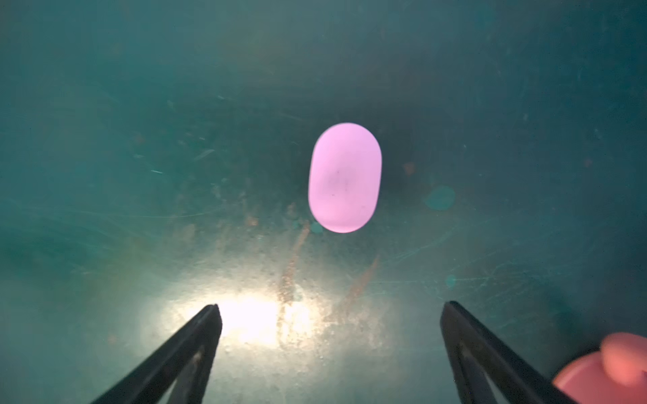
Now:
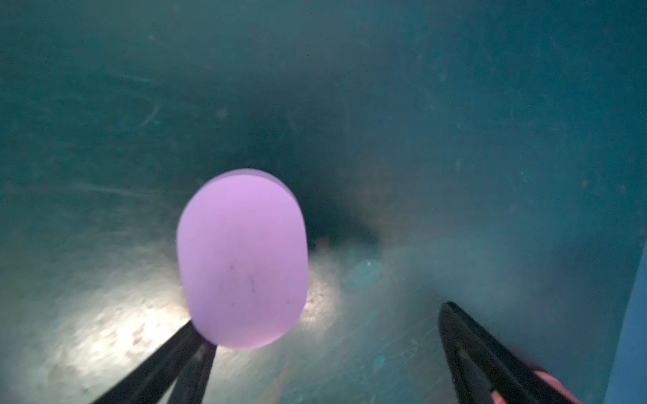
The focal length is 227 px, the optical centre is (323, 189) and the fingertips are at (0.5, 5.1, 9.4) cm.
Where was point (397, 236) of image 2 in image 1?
[467, 172]
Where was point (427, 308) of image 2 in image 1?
[497, 241]
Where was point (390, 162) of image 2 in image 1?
[462, 114]
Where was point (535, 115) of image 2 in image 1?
[607, 79]
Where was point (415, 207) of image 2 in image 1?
[484, 150]
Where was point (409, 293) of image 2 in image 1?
[479, 223]
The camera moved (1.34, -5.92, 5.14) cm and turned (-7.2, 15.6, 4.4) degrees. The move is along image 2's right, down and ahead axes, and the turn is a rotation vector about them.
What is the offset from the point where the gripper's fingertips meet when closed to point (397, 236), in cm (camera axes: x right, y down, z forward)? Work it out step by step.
Match in image 1: (467, 172)
Lens distortion: small
With the camera's turn undone = (467, 172) rotated by (7.2, -15.6, -4.4) degrees = (391, 139)
Parallax in y = 139 - 236 = -97 px
Pixels from centre = 139 - 189 = -50 px
Depth = (focal length * move down - pixels from centre * move ahead) / parallax = (227 * (-5.92) - (-50) * 5.14) / (-97) = (-1343.84 - (-257)) / (-97) = -1086.84 / (-97) = 11.2 cm
Right of the camera = (x - centre x) * depth / focal length = (397 - 323) * 11.2 / 227 = 3.7 cm
Down from the camera = (y - centre y) * depth / focal length = (236 - 189) * 11.2 / 227 = 2.3 cm
Offset = (right, down, depth) - fingertips = (3.7, 2.3, 11.2) - (0.5, 5.1, 9.4) = (3.2, -2.8, 1.8) cm
Between the fingers? no
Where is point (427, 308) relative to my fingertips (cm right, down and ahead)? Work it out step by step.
Match in image 1: (497, 241)
Lens distortion: small
With the camera's turn undone = (497, 241) rotated by (7.2, -15.6, -4.4) degrees = (414, 197)
Parallax in y = 197 - 308 = -111 px
Pixels from centre = 197 - 189 = 8 px
Depth = (focal length * move down - pixels from centre * move ahead) / parallax = (227 * (-5.92) - 8 * 5.14) / (-111) = (-1343.84 - 41.12) / (-111) = -1384.96 / (-111) = 12.5 cm
Right of the camera ≈ 5.7 cm
Down from the camera ≈ 6.1 cm
Offset = (right, down, depth) - fingertips = (5.7, 6.1, 12.5) - (0.5, 5.1, 9.4) = (5.2, 1.0, 3.1) cm
Between the fingers? no
